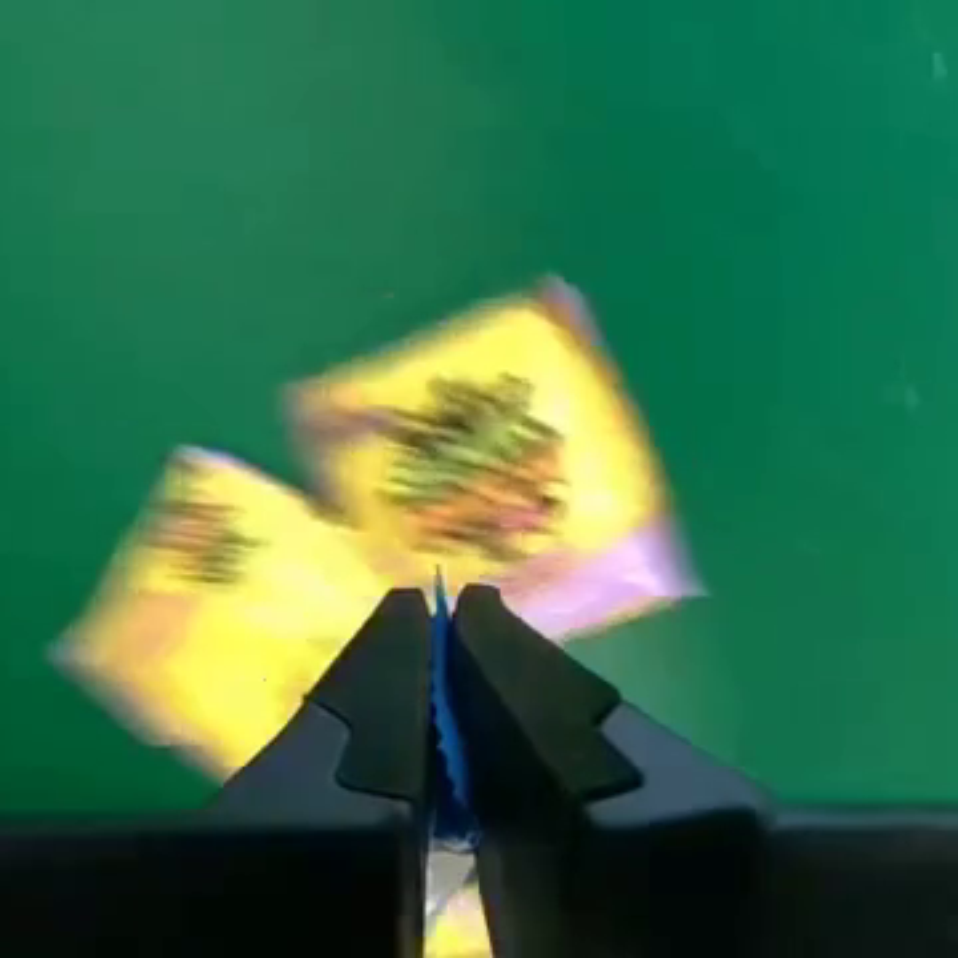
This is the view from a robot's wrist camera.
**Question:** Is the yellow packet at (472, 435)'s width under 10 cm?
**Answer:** Yes

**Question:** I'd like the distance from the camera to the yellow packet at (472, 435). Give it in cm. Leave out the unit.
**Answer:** 19.2

